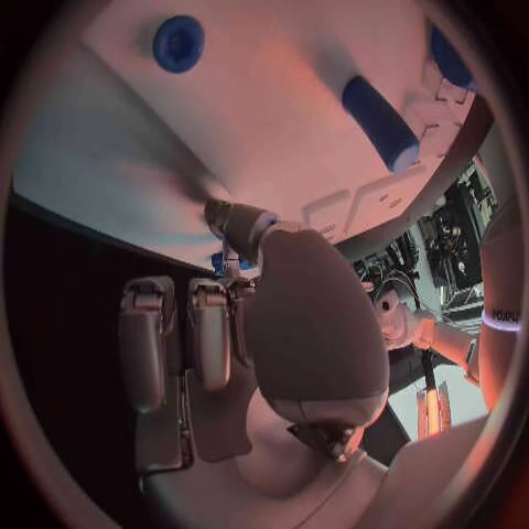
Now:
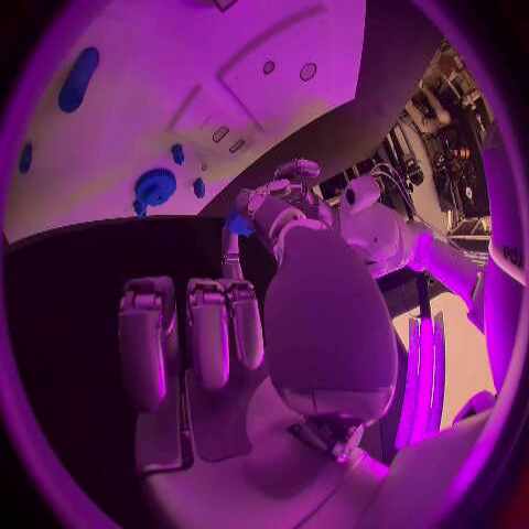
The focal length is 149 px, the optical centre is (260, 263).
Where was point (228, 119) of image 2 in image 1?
[338, 220]
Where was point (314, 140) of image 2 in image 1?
[361, 240]
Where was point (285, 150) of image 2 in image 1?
[341, 246]
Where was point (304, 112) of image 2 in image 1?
[371, 224]
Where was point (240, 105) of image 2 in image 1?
[351, 213]
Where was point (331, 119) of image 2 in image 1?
[379, 227]
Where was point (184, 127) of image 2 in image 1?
[316, 215]
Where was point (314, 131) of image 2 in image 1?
[365, 235]
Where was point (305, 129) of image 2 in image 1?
[363, 233]
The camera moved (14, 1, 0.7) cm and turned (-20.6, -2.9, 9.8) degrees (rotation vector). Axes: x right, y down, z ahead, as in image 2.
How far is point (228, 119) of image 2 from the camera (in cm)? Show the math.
Same point in image 1: (338, 220)
Lens distortion: too large to triangulate
Depth ≈ 14.4 cm
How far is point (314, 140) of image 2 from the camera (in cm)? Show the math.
Same point in image 1: (361, 240)
Lens distortion: too large to triangulate
Depth ≈ 27.2 cm
